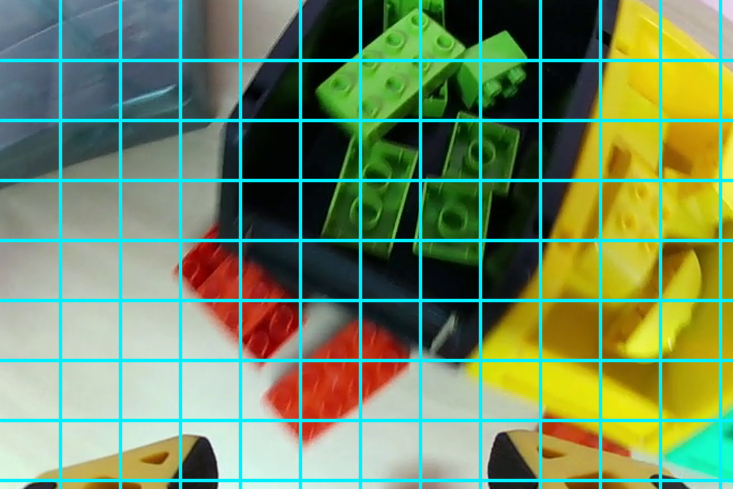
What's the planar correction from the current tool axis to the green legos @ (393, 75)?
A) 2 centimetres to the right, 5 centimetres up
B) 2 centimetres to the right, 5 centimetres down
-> A
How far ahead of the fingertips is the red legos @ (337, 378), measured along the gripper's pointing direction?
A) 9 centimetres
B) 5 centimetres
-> A
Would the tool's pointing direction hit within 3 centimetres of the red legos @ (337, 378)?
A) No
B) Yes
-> A
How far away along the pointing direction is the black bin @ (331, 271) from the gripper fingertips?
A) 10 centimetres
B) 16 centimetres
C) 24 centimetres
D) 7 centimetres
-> A
